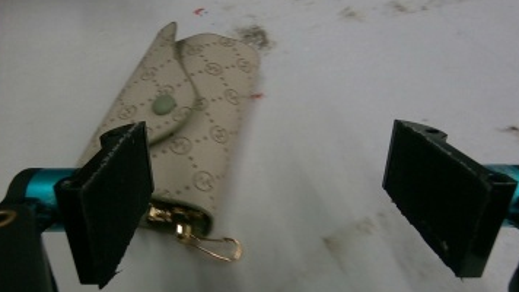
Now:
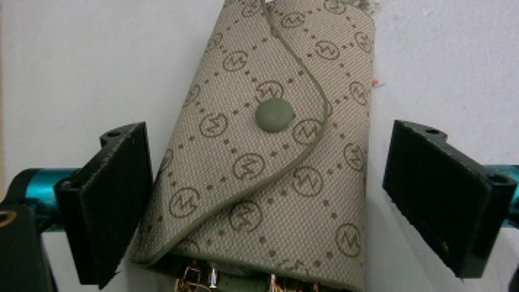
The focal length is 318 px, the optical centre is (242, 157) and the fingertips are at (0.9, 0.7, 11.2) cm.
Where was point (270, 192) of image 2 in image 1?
[155, 150]
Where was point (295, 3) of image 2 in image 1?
[199, 39]
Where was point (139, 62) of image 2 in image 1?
[95, 79]
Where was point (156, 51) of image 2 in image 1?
[109, 72]
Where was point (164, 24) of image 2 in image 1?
[117, 52]
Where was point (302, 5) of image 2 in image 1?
[203, 40]
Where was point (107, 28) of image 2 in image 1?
[74, 54]
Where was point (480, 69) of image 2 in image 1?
[336, 87]
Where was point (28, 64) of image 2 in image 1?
[10, 80]
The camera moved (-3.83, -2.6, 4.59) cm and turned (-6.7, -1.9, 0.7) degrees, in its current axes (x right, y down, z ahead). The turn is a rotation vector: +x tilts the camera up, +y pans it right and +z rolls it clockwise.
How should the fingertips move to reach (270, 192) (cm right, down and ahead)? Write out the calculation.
Match in image 1: (155, 150)
Lens distortion: small
Corrected for the turn = (155, 150) rotated by (6.7, 1.9, -0.7) degrees = (165, 114)
Parallax in x = 165 - 270 = -105 px
Pixels from centre = 165 - 242 = -77 px
Depth = (focal length * move right - pixels from centre * move ahead) / parallax = (318 * (-3.83) - (-77) * 4.59) / (-105) = (-1217.94 - (-353.43)) / (-105) = -864.51 / (-105) = 8.2 cm
Right of the camera = (x - centre x) * depth / focal length = (270 - 242) * 8.2 / 318 = 0.7 cm
Down from the camera = (y - centre y) * depth / focal length = (192 - 157) * 8.2 / 318 = 0.9 cm
From the fingertips = (right, down, depth) - fingertips = (0.7, 0.9, 8.2) - (0.9, 0.7, 11.2) = (-0.2, 0.2, -3.0) cm
Between the fingers? maybe
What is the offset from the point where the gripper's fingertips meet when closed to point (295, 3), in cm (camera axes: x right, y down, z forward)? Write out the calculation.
Match in image 1: (199, 39)
Lens distortion: small
Corrected for the turn = (199, 39) rotated by (6.7, 1.9, -0.7) degrees = (206, -4)
Parallax in x = 206 - 295 = -89 px
Pixels from centre = 206 - 242 = -36 px
Depth = (focal length * move right - pixels from centre * move ahead) / parallax = (318 * (-3.83) - (-36) * 4.59) / (-89) = (-1217.94 - (-165.24)) / (-89) = -1052.7 / (-89) = 11.8 cm
Right of the camera = (x - centre x) * depth / focal length = (295 - 242) * 11.8 / 318 = 2.0 cm
Down from the camera = (y - centre y) * depth / focal length = (3 - 157) * 11.8 / 318 = -5.7 cm
From the fingertips = (right, down, depth) - fingertips = (2.0, -5.7, 11.8) - (0.9, 0.7, 11.2) = (1.1, -6.4, 0.6) cm
Between the fingers? no
